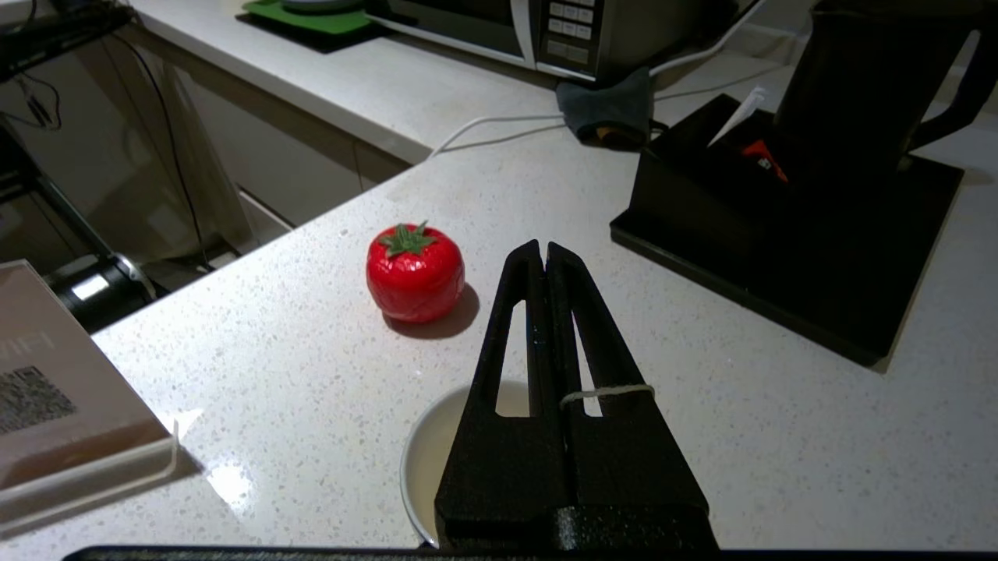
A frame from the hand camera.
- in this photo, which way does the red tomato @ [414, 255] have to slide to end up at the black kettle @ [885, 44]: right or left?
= right
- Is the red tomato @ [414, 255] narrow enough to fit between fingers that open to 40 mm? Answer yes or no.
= no
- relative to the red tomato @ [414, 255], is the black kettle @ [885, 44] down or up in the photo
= up
